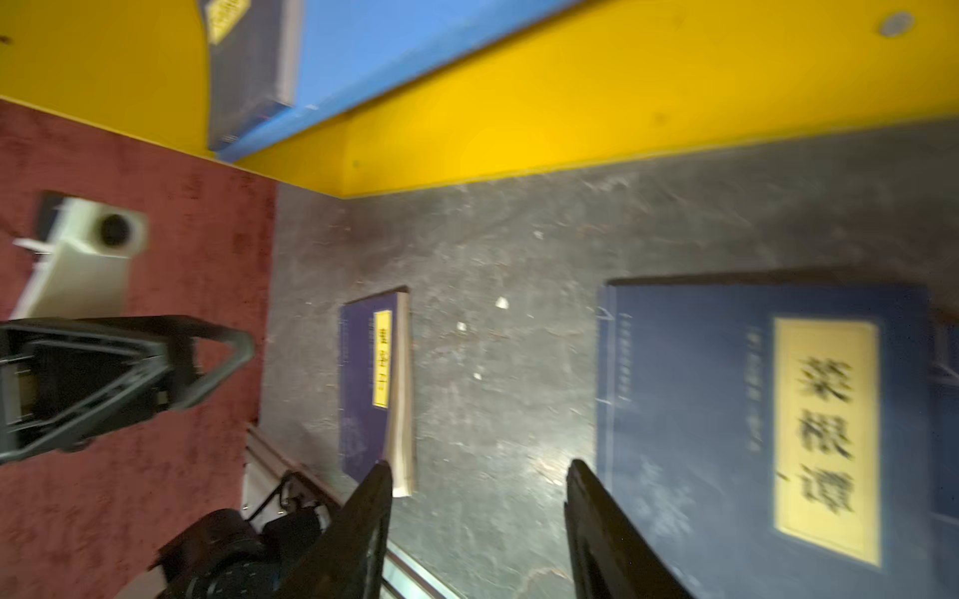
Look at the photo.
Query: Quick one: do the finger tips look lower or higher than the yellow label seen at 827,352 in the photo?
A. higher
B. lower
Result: B.
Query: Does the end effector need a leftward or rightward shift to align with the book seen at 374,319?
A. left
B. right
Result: A.
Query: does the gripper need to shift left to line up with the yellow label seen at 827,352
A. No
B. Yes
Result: A.
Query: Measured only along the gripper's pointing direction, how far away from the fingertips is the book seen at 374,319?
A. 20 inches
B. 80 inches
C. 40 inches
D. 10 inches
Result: D.
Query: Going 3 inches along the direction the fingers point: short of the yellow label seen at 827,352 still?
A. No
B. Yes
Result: A.
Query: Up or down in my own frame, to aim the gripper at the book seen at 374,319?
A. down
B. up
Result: A.
